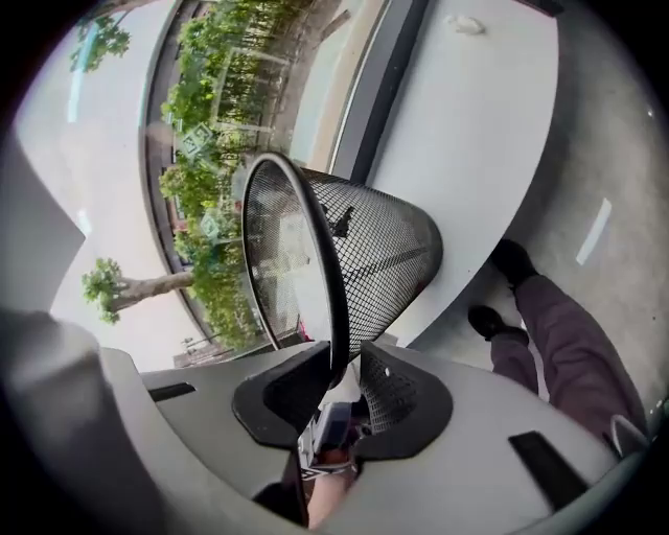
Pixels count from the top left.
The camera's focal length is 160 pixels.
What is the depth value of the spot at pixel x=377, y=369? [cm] 7.7 centimetres from the camera.
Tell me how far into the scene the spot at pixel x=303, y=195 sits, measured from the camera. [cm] 8.8 centimetres or so.
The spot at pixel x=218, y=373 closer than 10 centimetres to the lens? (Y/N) Y.
